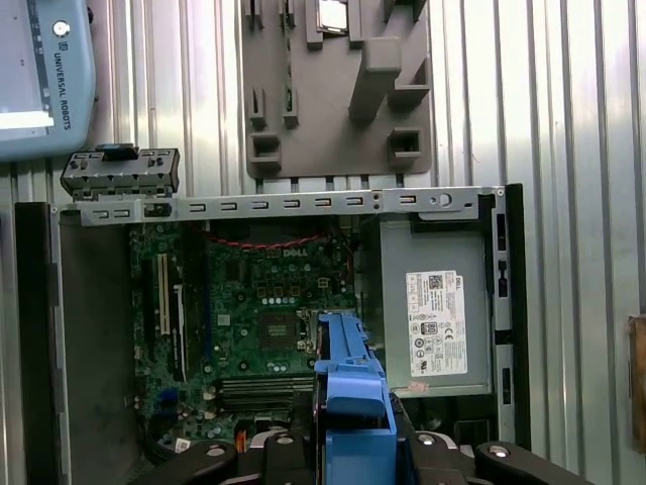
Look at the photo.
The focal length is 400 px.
Is point (243,315) less than 300 mm from the camera? Return JSON. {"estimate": false}
Length of the straight line joining point (538,404) and point (79,159)? I need it in mm. Return JSON. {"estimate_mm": 533}
Find the depth of point (79,159). I need it in mm. Return JSON. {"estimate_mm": 326}
Give the 3D distance separating point (137,334) and point (101,226). I need it in mm. Return JSON. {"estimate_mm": 129}
Quick one: depth of point (500,224)? I need it in mm. Return JSON. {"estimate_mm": 288}
How much distance separates the camera from point (137,334)? I need it in mm. Return JSON. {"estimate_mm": 432}
What's the depth of point (427,330) in this frame? I need it in mm. Return JSON. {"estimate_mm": 297}
is point (101,226) closer than 500 mm to the camera
Return JSON. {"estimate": true}
